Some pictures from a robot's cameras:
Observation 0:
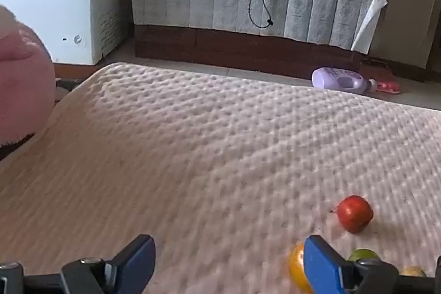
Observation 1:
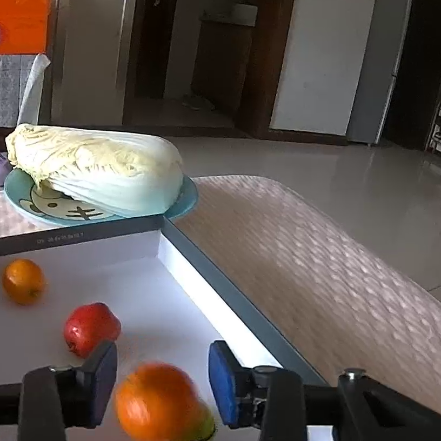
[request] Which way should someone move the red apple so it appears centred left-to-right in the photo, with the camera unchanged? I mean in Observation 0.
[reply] left
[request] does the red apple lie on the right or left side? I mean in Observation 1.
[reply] left
